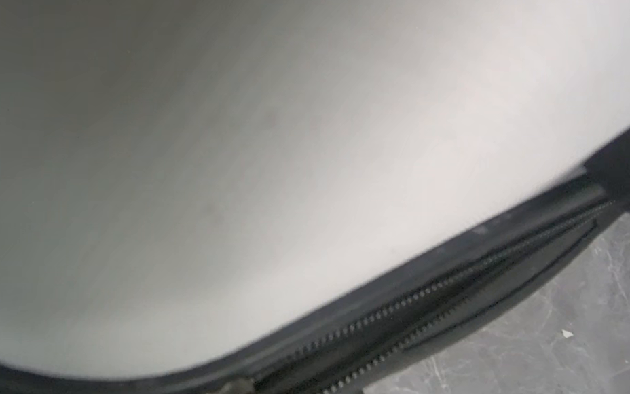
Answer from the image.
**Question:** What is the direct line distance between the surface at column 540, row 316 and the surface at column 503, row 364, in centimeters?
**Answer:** 4 cm.

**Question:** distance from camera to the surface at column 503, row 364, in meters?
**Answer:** 0.24 m.

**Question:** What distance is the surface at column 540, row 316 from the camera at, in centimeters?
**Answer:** 26 cm.

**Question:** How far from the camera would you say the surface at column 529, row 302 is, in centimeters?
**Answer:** 26 cm.

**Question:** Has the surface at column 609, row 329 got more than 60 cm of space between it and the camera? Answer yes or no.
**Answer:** No.

